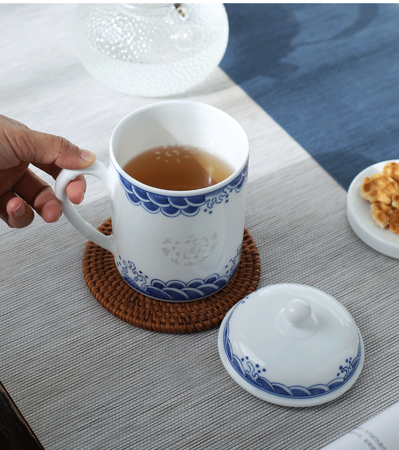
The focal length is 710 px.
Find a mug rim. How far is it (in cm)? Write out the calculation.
Location: (177, 192)
Opposite edges: (109, 149), (248, 159)
Span in pixels = sqrt((248 - 109)**2 + (159 - 149)**2) = 139 px
Actual span ~ 8.2 cm
Distance from the camera = focal length * actual span / span in pixels = 710 * 8.2 / 139 = 41.9 cm
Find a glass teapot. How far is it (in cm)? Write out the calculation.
Location: (150, 44)
Opposite edges: (76, 44), (226, 44)
Span in pixels = 226 - 76 = 150 px
Actual span ~ 12.9 cm
Distance from the camera = focal length * actual span / span in pixels = 710 * 12.9 / 150 = 61.1 cm
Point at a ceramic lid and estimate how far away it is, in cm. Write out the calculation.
Location: (291, 345)
Opposite edges: (219, 329), (362, 361)
Span in pixels = sqrt((362 - 219)**2 + (361 - 329)**2) = 147 px
Actual span ~ 8.9 cm
Distance from the camera = focal length * actual span / span in pixels = 710 * 8.9 / 147 = 43.0 cm
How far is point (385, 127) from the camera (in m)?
0.64
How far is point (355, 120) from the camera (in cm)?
64.9
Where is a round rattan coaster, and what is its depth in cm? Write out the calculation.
Location: (164, 310)
Opposite edges: (88, 286), (250, 292)
Span in pixels = sqrt((250 - 88)**2 + (292 - 286)**2) = 162 px
Actual span ~ 11.1 cm
Distance from the camera = focal length * actual span / span in pixels = 710 * 11.1 / 162 = 48.6 cm
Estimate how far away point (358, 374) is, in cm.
44.7
